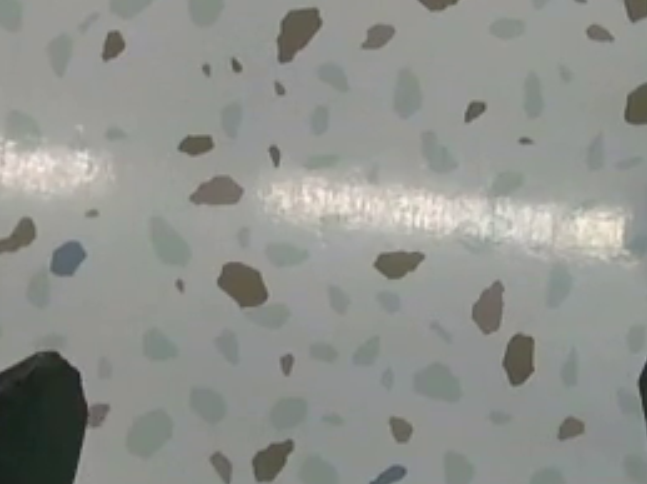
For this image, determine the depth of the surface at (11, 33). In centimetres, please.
40.0

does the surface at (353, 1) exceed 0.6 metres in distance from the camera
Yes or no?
no

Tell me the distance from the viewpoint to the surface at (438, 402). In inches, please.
15.2

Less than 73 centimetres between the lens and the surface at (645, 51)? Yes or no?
yes

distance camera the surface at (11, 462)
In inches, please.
4.8

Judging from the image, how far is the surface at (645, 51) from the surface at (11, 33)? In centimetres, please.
25.4

